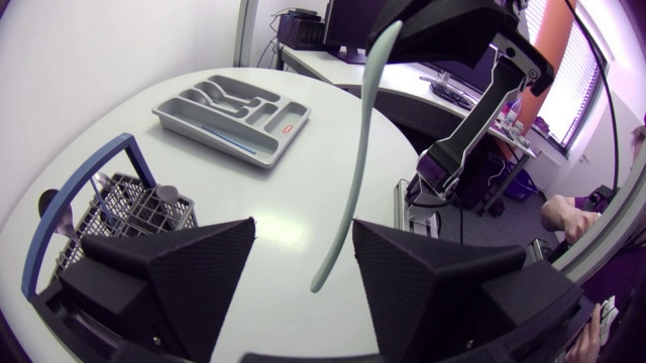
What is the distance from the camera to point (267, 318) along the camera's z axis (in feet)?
0.868

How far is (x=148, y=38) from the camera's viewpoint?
0.567 meters

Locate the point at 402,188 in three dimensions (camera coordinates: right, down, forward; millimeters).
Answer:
(191, 51, 465)

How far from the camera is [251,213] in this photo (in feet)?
1.288

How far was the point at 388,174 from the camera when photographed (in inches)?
21.78

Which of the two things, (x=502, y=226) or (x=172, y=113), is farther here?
(x=502, y=226)

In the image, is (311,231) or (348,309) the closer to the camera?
(348,309)

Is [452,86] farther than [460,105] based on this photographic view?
Yes

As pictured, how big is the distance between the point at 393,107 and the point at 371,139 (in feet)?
5.614

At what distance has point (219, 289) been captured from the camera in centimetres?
6.5

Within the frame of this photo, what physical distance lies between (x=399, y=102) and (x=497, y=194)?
4.202 ft

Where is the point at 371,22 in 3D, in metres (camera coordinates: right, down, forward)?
(0.351, -0.853, 1.152)

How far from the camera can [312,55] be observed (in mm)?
1231

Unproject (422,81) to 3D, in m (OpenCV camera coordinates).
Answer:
(0.790, -0.606, 1.450)

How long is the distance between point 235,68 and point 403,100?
5.684ft

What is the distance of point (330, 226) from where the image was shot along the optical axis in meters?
0.408

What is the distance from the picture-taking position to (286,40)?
4.181 ft

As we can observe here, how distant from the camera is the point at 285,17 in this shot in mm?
1198

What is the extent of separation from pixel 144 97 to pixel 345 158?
0.687 meters

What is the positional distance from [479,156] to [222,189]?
1.704 meters

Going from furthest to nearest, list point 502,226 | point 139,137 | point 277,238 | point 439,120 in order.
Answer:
point 439,120 > point 502,226 > point 139,137 > point 277,238

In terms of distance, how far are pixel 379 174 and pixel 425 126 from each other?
76.60 inches

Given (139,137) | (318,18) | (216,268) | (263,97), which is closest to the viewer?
(216,268)
